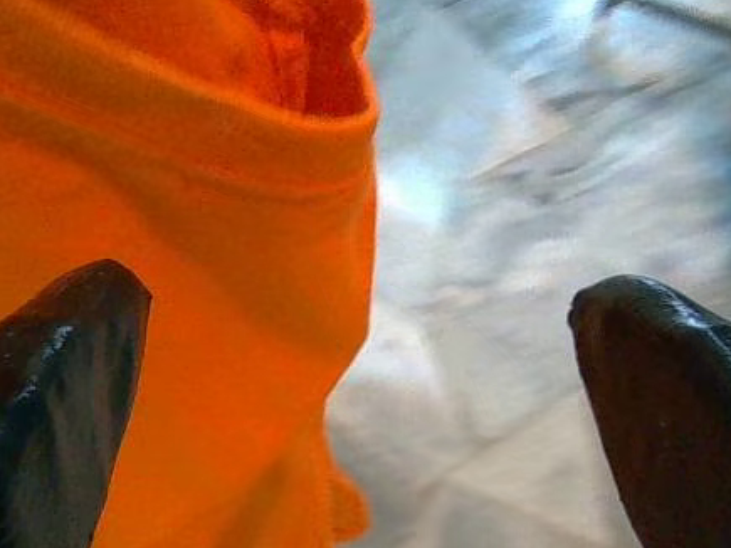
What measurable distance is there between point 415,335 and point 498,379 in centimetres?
10.2

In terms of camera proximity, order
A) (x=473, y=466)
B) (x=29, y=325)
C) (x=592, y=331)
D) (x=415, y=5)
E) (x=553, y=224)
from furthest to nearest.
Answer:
(x=415, y=5), (x=553, y=224), (x=473, y=466), (x=592, y=331), (x=29, y=325)

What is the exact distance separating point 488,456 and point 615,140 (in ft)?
1.500

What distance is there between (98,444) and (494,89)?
938 mm

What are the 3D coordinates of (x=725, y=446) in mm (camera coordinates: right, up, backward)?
(35, -17, -69)

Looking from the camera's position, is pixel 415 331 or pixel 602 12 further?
pixel 602 12

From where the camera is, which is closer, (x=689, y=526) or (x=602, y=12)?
(x=689, y=526)

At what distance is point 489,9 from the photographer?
103.3 centimetres

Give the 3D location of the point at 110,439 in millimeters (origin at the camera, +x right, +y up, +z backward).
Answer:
(-33, -21, -84)

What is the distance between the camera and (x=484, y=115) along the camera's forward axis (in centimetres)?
93.1

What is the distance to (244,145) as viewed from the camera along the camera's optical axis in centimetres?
10.1

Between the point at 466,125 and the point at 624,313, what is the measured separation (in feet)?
2.831

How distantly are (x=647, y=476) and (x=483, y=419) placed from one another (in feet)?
2.197

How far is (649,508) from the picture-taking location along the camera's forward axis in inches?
3.35

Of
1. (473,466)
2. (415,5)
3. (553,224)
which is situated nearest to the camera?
(473,466)

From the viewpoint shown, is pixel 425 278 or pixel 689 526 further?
pixel 425 278

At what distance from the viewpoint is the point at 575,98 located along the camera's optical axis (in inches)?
37.22

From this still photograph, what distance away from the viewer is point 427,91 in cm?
95.0

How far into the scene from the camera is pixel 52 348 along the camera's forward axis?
6.8 cm

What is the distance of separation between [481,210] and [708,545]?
80.3 cm

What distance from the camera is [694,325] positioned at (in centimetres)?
8.0

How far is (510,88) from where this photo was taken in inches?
37.54

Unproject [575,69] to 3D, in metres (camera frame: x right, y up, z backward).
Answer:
(0.290, 0.282, -0.970)
